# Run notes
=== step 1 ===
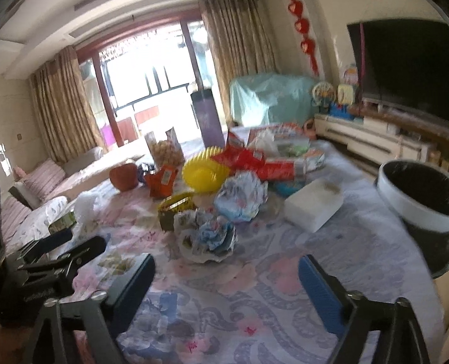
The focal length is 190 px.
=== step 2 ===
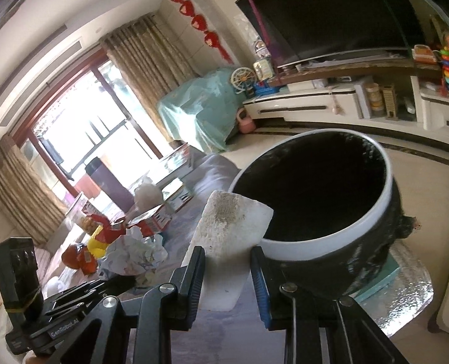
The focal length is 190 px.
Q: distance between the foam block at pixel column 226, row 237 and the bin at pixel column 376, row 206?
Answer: As the crow flies, the foam block at pixel column 226, row 237 to the bin at pixel column 376, row 206 is 11.3 cm.
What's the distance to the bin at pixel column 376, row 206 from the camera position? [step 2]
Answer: The picture puts the bin at pixel column 376, row 206 at a depth of 11.1 cm.
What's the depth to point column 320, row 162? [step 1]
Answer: The range from the camera to point column 320, row 162 is 31.4 cm.
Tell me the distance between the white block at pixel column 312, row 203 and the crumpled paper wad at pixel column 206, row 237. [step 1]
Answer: The segment joining the white block at pixel column 312, row 203 and the crumpled paper wad at pixel column 206, row 237 has a length of 12.5 cm.
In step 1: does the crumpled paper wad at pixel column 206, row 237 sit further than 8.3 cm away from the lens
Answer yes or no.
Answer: Yes
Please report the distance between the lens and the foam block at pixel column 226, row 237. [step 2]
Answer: The distance between the camera and the foam block at pixel column 226, row 237 comes out to 12.1 cm.
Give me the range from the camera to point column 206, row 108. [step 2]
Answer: Looking through the camera, point column 206, row 108 is about 161.2 cm away.
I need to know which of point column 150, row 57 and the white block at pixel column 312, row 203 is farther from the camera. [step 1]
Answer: When point column 150, row 57 and the white block at pixel column 312, row 203 are compared by camera distance, the farther is point column 150, row 57.
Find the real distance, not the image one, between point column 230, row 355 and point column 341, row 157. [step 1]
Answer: The real-world distance between point column 230, row 355 and point column 341, row 157 is approximately 37.3 cm.
